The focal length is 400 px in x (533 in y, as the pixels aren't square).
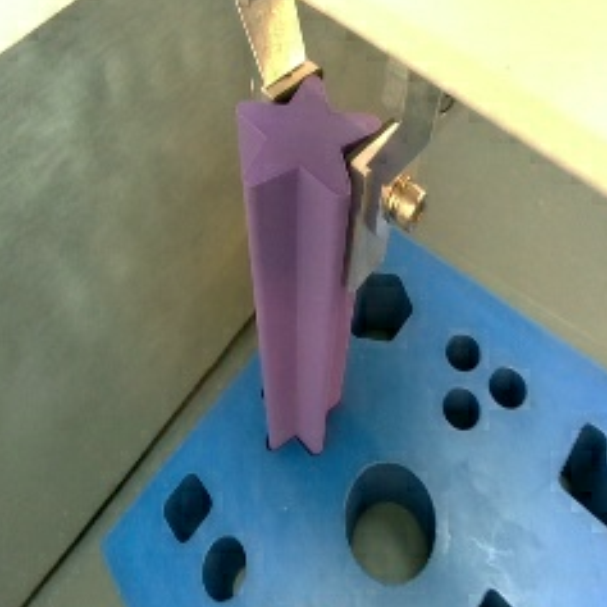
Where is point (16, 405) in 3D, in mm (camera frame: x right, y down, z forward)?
(-180, 48, 245)

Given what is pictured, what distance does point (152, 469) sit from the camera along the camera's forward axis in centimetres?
27.9

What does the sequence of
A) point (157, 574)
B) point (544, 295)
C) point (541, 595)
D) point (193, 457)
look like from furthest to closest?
point (544, 295) > point (193, 457) > point (157, 574) > point (541, 595)

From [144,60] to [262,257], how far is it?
0.225m

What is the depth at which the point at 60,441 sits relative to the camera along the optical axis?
0.840ft

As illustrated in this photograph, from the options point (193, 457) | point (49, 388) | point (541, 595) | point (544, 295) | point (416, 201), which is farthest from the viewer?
point (544, 295)

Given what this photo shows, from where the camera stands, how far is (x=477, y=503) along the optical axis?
18.8cm

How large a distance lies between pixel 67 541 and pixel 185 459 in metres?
0.109

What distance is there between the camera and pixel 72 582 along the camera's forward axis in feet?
0.826

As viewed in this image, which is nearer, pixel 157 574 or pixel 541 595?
pixel 541 595

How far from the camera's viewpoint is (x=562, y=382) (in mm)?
208

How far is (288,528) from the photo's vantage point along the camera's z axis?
0.638 ft

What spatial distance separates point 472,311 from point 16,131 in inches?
11.59

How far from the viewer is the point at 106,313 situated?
271mm

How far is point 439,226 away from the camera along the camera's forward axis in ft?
1.113

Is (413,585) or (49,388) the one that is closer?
(413,585)

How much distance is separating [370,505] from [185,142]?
0.229 metres

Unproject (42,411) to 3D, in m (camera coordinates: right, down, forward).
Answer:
(-0.168, 0.052, 0.252)

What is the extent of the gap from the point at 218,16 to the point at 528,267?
279 mm

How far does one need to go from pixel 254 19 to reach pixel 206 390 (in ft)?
0.738

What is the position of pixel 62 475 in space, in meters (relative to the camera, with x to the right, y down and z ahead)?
(-0.157, 0.084, 0.256)

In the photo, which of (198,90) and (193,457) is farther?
(198,90)

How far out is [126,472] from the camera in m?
0.275
